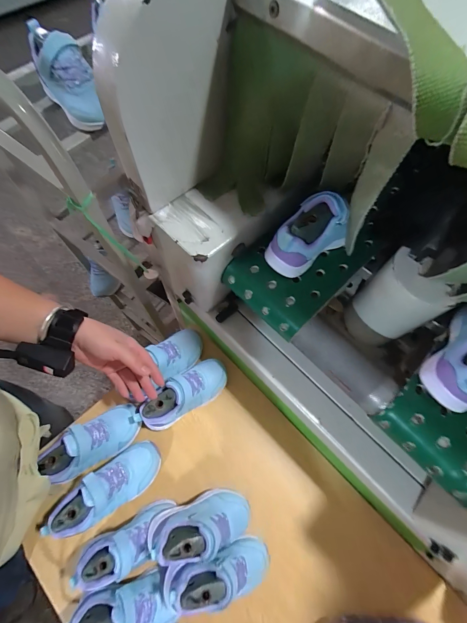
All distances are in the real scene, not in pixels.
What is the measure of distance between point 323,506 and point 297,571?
10.5 centimetres

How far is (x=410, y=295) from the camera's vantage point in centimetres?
35.4

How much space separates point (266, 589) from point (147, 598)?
186 millimetres

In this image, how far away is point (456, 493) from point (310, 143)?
0.432 metres

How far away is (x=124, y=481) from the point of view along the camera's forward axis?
1.537 ft

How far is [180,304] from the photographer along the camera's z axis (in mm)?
598

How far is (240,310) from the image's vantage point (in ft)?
1.696

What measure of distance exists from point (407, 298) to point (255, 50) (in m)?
0.321

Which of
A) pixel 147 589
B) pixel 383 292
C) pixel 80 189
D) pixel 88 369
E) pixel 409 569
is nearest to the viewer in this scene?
pixel 80 189

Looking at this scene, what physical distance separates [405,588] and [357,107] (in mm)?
689

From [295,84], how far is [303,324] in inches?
10.50

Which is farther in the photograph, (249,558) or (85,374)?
(85,374)

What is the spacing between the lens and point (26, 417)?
0.437 m

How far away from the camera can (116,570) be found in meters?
0.404

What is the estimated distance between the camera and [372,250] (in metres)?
0.438

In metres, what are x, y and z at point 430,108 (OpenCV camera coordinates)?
(0.138, -0.142, 0.197)

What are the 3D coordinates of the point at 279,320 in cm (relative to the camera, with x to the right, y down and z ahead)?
(6.5, 1.4, 40.3)

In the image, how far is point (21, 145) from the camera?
0.378 m

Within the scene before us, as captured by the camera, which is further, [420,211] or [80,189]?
[420,211]

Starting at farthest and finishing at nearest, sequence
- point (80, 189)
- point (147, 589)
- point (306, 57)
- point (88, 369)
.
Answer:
1. point (88, 369)
2. point (147, 589)
3. point (80, 189)
4. point (306, 57)

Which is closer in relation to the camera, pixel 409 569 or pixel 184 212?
pixel 184 212

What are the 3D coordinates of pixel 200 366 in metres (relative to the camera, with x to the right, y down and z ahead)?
(-0.066, 0.108, 0.557)

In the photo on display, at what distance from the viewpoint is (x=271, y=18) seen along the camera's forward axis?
24.8 cm
